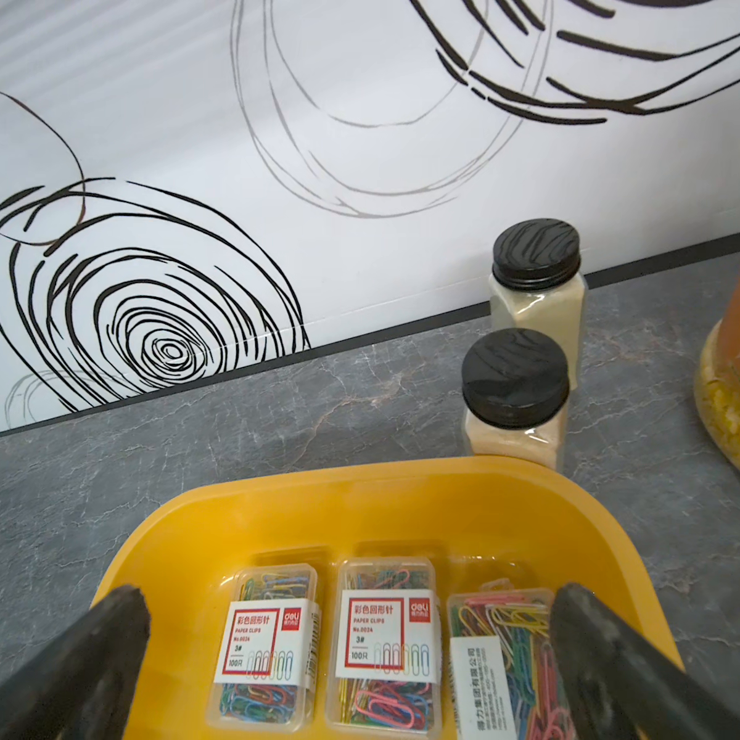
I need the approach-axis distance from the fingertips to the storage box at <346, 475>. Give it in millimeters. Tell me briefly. Still 101mm.
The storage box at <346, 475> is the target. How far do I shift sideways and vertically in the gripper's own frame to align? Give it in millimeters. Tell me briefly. Move the gripper 2mm to the left and 49mm down.
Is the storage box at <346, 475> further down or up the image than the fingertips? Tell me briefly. In the image, the storage box at <346, 475> appears further up.
